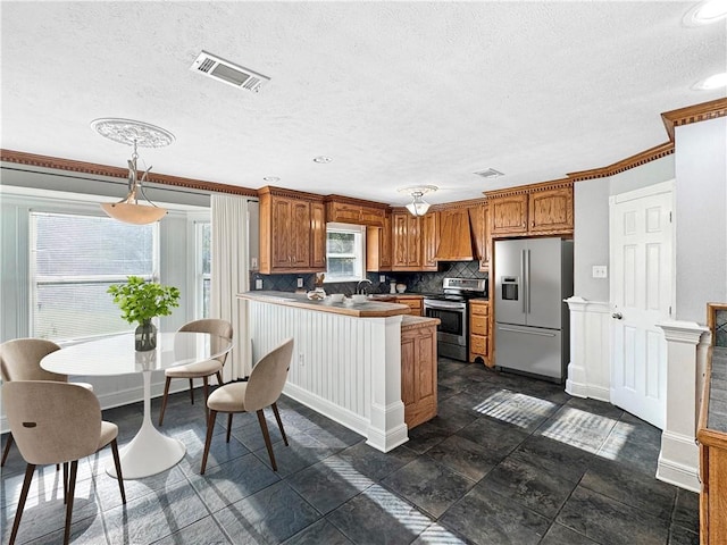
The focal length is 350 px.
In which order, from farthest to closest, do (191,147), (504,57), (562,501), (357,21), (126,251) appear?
1. (126,251)
2. (191,147)
3. (562,501)
4. (504,57)
5. (357,21)

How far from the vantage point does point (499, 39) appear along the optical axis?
4.98ft

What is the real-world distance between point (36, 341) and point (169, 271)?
1.53 meters

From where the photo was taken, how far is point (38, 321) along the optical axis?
3.39 meters

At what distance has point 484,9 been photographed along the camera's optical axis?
134cm

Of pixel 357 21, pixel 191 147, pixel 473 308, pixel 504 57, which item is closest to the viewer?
pixel 357 21

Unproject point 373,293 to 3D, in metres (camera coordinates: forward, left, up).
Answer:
(6.27, -0.17, -0.37)

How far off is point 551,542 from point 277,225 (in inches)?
155

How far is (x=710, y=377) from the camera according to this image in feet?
5.12

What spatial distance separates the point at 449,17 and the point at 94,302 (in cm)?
415

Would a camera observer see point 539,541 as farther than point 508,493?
No

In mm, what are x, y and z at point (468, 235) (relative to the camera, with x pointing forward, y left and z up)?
(5465, -1620, 569)

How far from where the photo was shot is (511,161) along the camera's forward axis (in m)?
3.38

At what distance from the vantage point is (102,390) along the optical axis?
361 centimetres

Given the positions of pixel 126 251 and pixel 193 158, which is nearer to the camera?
pixel 193 158

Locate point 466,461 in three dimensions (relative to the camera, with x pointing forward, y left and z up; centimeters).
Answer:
(256, -74, -137)

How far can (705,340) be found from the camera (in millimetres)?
2221

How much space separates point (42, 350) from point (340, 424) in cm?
241

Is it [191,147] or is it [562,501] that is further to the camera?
[191,147]

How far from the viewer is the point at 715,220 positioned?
7.23 ft

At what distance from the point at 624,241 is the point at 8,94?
4748mm

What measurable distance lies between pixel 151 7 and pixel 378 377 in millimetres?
2510

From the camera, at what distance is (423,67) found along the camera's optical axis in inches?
68.4
